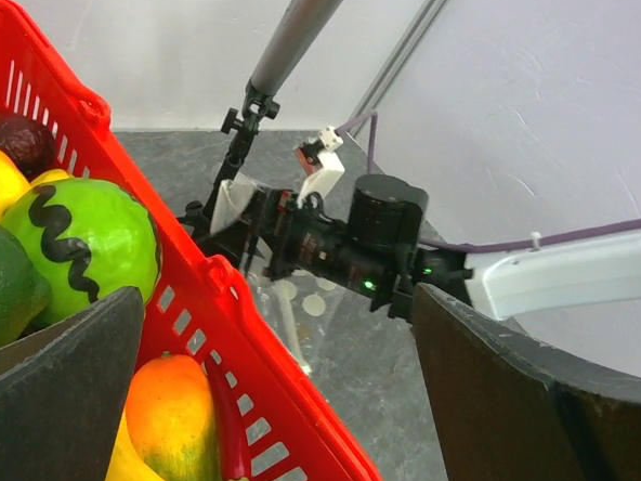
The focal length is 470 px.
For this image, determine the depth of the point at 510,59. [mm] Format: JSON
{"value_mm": 837}

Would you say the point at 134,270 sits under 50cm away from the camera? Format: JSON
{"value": true}

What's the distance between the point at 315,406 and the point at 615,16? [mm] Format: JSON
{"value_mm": 783}

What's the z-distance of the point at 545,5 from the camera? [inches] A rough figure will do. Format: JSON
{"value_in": 31}

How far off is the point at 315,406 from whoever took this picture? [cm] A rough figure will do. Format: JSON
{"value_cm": 24}

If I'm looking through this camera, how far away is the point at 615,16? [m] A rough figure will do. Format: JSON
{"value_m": 0.73}

